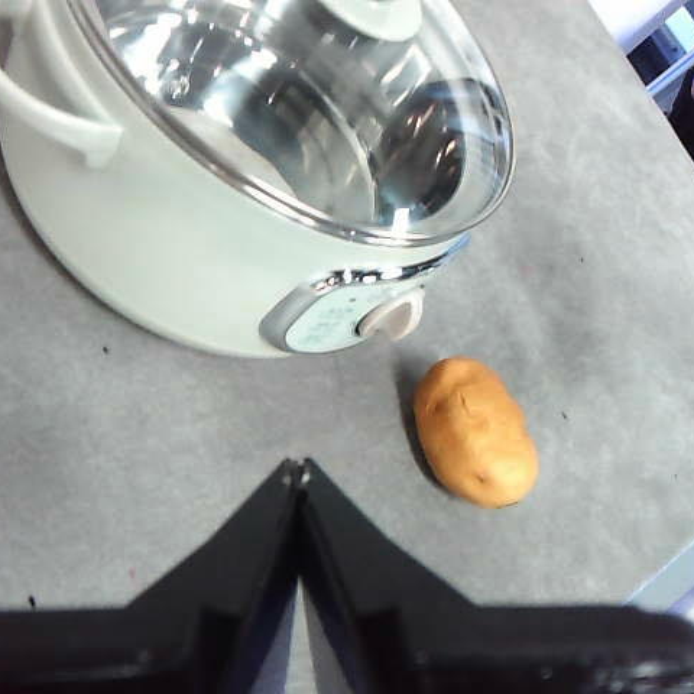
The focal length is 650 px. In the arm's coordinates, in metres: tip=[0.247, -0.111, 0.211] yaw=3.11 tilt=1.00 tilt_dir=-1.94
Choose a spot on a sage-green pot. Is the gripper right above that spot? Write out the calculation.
Sage-green pot: pixel (185, 245)
Spot straight below the gripper: (74, 649)
Gap right in the image: about -0.001 m
Gap up in the image: about 0.141 m
Image right, in the arm's axes = (cos(yaw), sin(yaw)) = (cos(3.11), sin(3.11)) = (-1.000, 0.032)
Image up, in the arm's axes = (-sin(yaw), cos(yaw)) = (-0.032, -1.000)
Move = gap right * image right + gap up * image up = -0.001 * (-1.000, 0.032) + 0.141 * (-0.032, -1.000) = (-0.004, -0.141) m
Goal = tip + move = (0.247, -0.111) + (-0.004, -0.141) = (0.243, -0.252) m
Length of the move = sqrt((-0.004)^2 + (-0.141)^2) = 0.141 m
Lined up (within 0.02 m)? 0.141 >= 0.02, so no
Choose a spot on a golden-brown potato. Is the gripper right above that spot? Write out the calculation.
Golden-brown potato: pixel (476, 430)
Spot straight below the gripper: (74, 649)
Gap right in the image: about 0.197 m
Gap up in the image: about 0.122 m
Image right, in the arm's axes = (cos(yaw), sin(yaw)) = (cos(3.11), sin(3.11)) = (-1.000, 0.032)
Image up, in the arm's axes = (-sin(yaw), cos(yaw)) = (-0.032, -1.000)
Move = gap right * image right + gap up * image up = 0.197 * (-1.000, 0.032) + 0.122 * (-0.032, -1.000) = (-0.201, -0.116) m
Goal = tip + move = (0.247, -0.111) + (-0.201, -0.116) = (0.046, -0.227) m
Length of the move = sqrt((-0.201)^2 + (-0.116)^2) = 0.232 m
Lined up (within 0.02 m)? 0.232 >= 0.02, so no
